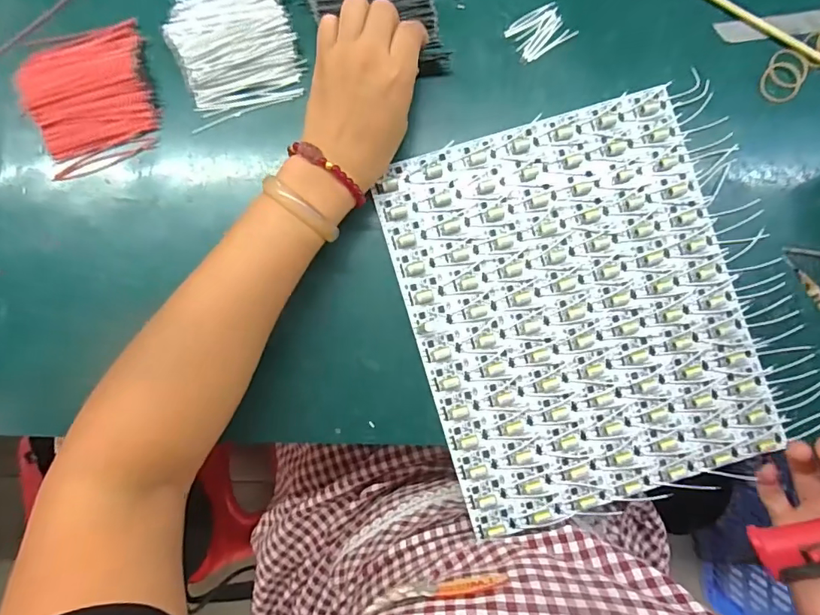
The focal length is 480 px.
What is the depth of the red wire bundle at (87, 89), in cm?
36.2
